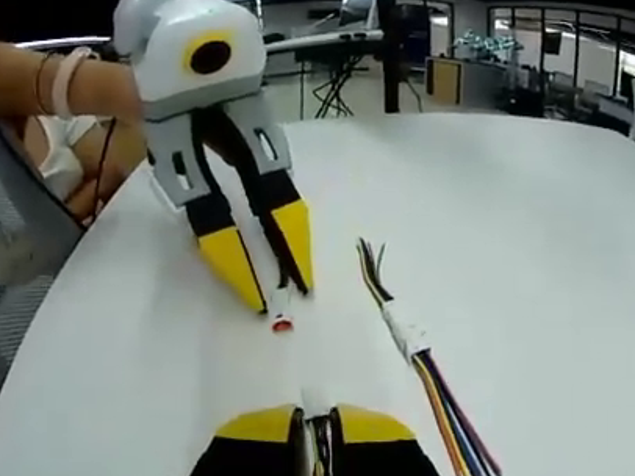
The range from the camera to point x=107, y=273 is 8.4in.
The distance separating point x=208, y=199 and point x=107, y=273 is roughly 4.7in.
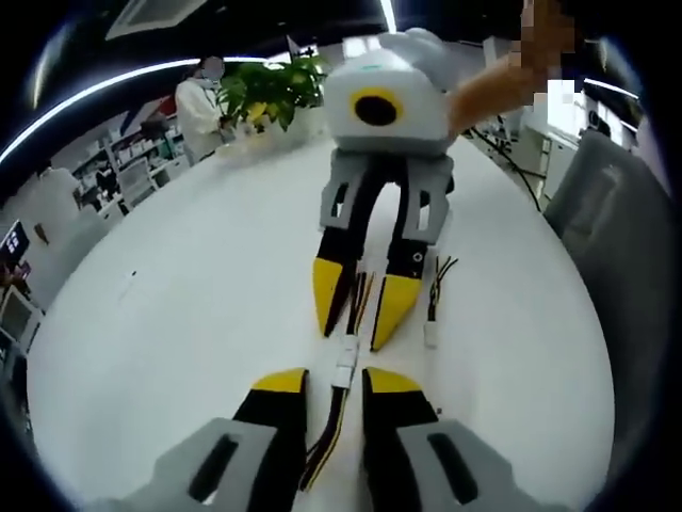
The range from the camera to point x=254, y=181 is 16.5in.
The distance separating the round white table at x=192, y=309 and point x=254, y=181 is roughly 12.7in.
